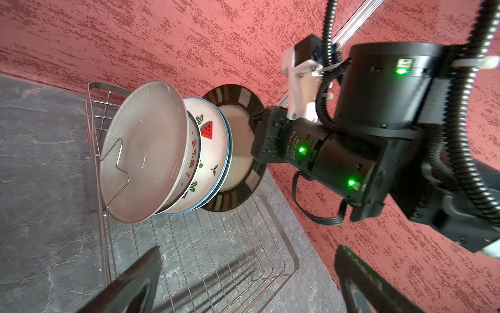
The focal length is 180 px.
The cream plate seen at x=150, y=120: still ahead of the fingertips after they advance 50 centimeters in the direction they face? No.
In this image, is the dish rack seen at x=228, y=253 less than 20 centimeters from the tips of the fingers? No.
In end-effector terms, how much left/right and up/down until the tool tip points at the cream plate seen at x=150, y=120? Left by 15.7 centimeters and up by 0.7 centimeters.
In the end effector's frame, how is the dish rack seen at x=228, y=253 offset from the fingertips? Left by 4.1 centimeters, down by 27.3 centimeters and forward by 20.0 centimeters.
